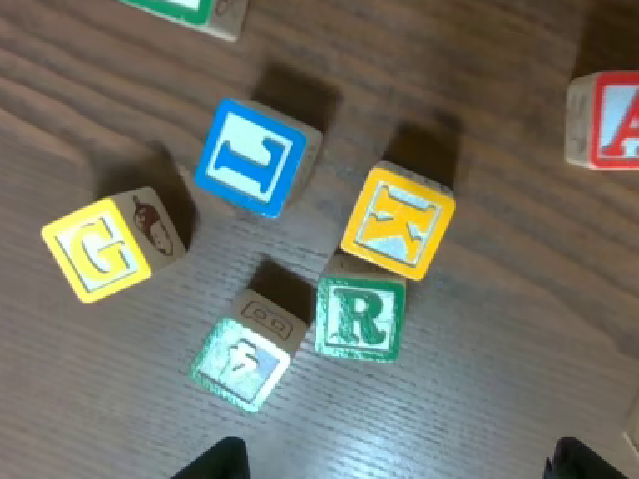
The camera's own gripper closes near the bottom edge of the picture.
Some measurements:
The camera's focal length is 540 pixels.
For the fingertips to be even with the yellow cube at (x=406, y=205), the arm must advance 4 inches.
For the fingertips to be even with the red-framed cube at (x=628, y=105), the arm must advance 4 inches.
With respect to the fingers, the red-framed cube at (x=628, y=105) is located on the right.
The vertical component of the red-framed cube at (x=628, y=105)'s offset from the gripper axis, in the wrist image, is 2 inches up.
